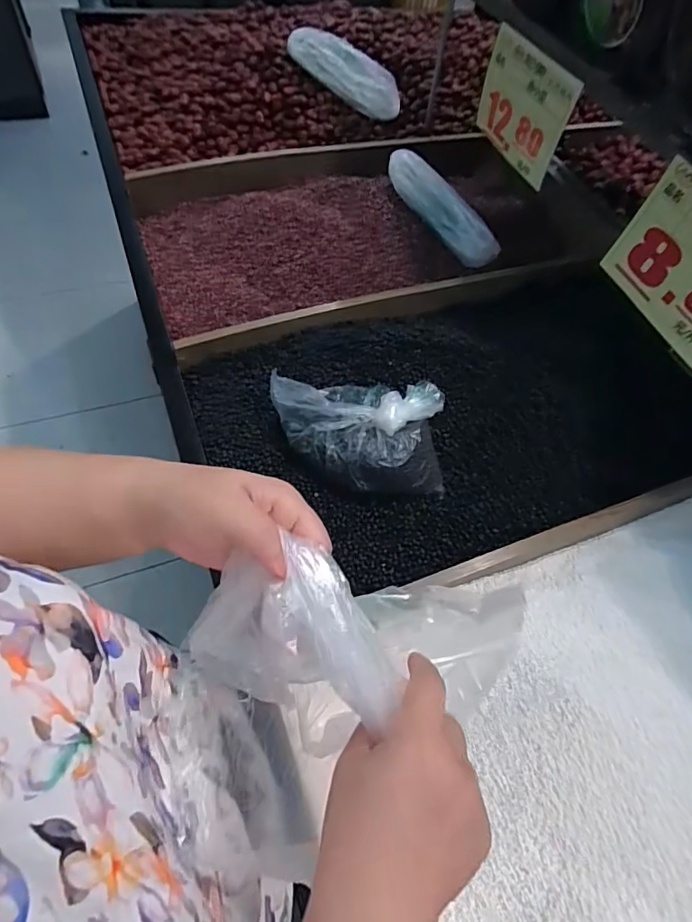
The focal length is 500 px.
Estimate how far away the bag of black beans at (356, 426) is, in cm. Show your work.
Edges: (270, 397), (443, 409)
Physical span: about 21.6 cm
Span in pixels = sqrt((443 - 270)^2 + (409 - 397)^2) = 173 px
Distance from the camera = focal length * physical span / span in pixels = 500 * 21.6 / 173 = 62.4 cm
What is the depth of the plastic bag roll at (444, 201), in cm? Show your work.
Edges: (390, 155), (491, 261)
Physical span: about 25.5 cm
Span in pixels = sqrt((491 - 390)^2 + (261 - 155)^2) = 146 px
Distance from the camera = focal length * physical span / span in pixels = 500 * 25.5 / 146 = 87.3 cm
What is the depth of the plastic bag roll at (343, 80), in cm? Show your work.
Edges: (292, 31), (399, 111)
Physical span: about 27.5 cm
Span in pixels = sqrt((399 - 292)^2 + (111 - 31)^2) = 134 px
Distance from the camera = focal length * physical span / span in pixels = 500 * 27.5 / 134 = 102.6 cm
